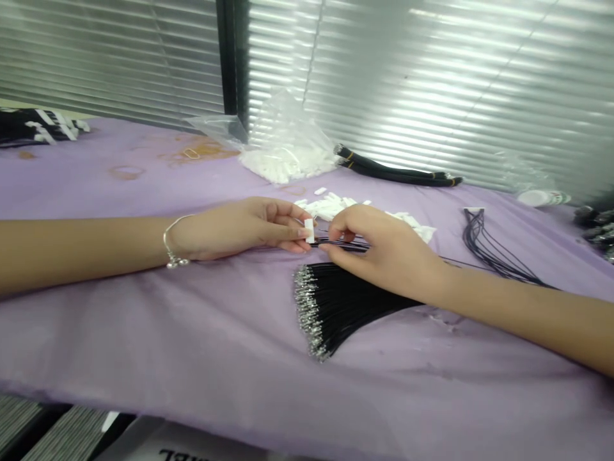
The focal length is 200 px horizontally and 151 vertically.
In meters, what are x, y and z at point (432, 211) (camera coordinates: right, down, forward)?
(0.229, -0.046, 0.371)

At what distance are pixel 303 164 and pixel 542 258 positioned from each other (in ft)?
1.41

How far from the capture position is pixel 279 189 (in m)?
0.34

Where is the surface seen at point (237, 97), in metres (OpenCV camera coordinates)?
(-0.163, -0.413, 0.464)

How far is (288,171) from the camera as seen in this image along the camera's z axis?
1.248 ft

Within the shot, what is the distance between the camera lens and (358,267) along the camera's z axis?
6.83 inches

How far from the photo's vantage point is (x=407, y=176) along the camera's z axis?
1.629 ft

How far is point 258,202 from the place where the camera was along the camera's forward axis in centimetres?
18.4

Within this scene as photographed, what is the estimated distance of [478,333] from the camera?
0.563 feet

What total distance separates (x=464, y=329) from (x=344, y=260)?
0.414 ft

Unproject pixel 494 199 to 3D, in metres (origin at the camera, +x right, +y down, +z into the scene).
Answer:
(0.432, -0.095, 0.474)

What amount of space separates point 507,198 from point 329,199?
0.48m

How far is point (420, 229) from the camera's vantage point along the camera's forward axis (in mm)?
292

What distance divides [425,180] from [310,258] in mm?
459

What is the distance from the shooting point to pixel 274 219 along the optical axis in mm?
213

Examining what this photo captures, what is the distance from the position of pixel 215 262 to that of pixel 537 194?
2.243ft

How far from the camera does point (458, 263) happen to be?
253 millimetres

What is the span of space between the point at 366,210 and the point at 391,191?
0.29m
